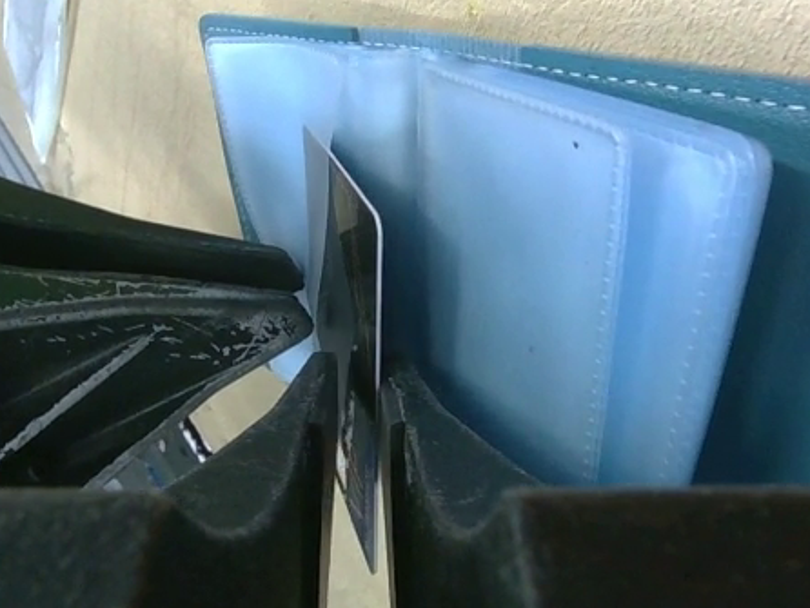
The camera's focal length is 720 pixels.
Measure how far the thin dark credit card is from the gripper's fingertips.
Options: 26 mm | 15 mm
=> 26 mm
